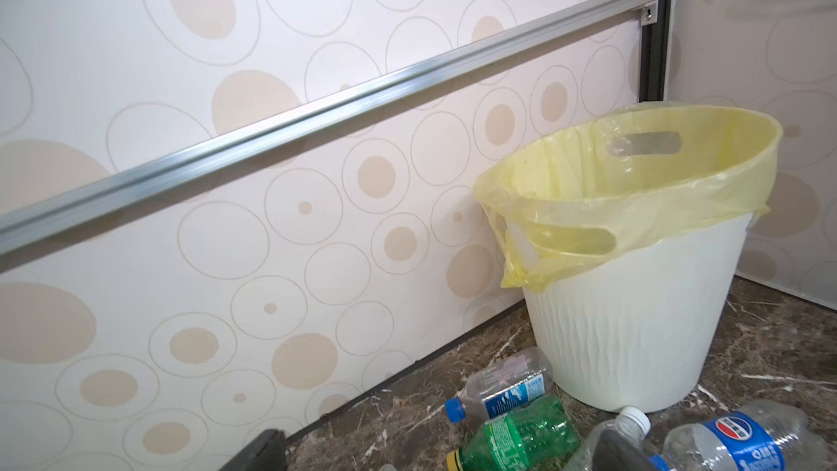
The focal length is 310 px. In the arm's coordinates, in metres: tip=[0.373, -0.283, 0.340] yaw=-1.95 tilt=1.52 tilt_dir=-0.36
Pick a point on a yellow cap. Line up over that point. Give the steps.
Yellow cap: pixel (456, 465)
Where the gripper would land: below the picture
Offset right in the picture: about -0.058 m
Offset up in the picture: about 0.170 m
Picture right, in the arm's axes = (cos(yaw), sin(yaw)) = (cos(-1.95), sin(-1.95)) = (-0.370, -0.929)
Picture up, in the arm's axes = (-sin(yaw), cos(yaw)) = (0.929, -0.370)
Move = offset right * picture right + offset up * picture up = -0.058 * (-0.370, -0.929) + 0.170 * (0.929, -0.370) = (0.179, -0.009) m
Target = tip + move = (0.373, -0.283) + (0.179, -0.009) = (0.552, -0.292) m
Length of the move = sqrt(0.179^2 + (-0.009)^2) = 0.179 m
Lined up before the move (within 0.02 m)? 0.179 >= 0.02, so no
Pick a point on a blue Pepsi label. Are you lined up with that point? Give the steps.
Blue Pepsi label: pixel (740, 448)
Where the gripper would land: below the picture
Offset right in the picture: about 0.230 m
Offset up in the picture: about 0.121 m
Picture right, in the arm's axes = (cos(yaw), sin(yaw)) = (cos(-1.95), sin(-1.95)) = (-0.370, -0.929)
Picture up, in the arm's axes = (-sin(yaw), cos(yaw)) = (0.929, -0.370)
Move = offset right * picture right + offset up * picture up = 0.230 * (-0.370, -0.929) + 0.121 * (0.929, -0.370) = (0.027, -0.258) m
Target = tip + move = (0.373, -0.283) + (0.027, -0.258) = (0.400, -0.541) m
Length of the move = sqrt(0.027^2 + (-0.258)^2) = 0.259 m
Lined up (within 0.02 m)? 0.259 >= 0.02, so no
